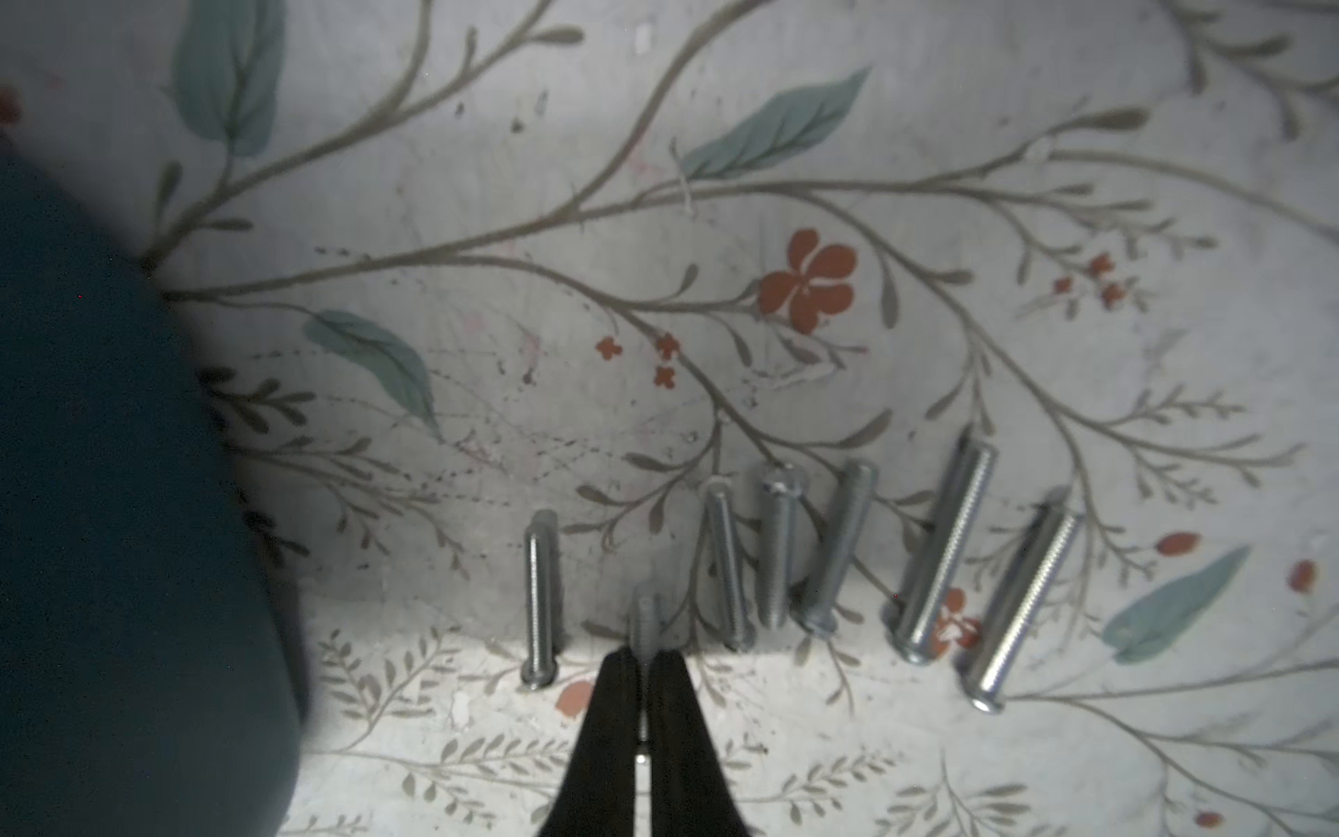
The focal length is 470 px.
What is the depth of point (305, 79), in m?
0.07
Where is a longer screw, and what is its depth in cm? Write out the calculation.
Pixel: (1043, 553)
Endpoints: (976, 707), (1064, 500)
Apparent size = sqrt((1064 - 976)**2 + (707 - 500)**2) = 225 px
Actual size ~ 4.5 cm
Depth = focal length * actual size / apparent size = 470 * 4.5 / 225 = 9.4 cm
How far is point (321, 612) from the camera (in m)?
0.10
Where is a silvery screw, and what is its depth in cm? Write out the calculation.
Pixel: (783, 478)
Endpoints: (775, 629), (784, 461)
Apparent size = sqrt((784 - 775)**2 + (629 - 461)**2) = 168 px
Actual size ~ 3.3 cm
Depth = focal length * actual size / apparent size = 470 * 3.3 / 168 = 9.2 cm
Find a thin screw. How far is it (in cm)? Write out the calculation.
Pixel: (816, 617)
Endpoints: (810, 633), (858, 458)
Apparent size = sqrt((858 - 810)**2 + (633 - 458)**2) = 181 px
Actual size ~ 3.4 cm
Depth = focal length * actual size / apparent size = 470 * 3.4 / 181 = 8.8 cm
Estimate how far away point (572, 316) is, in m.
0.08
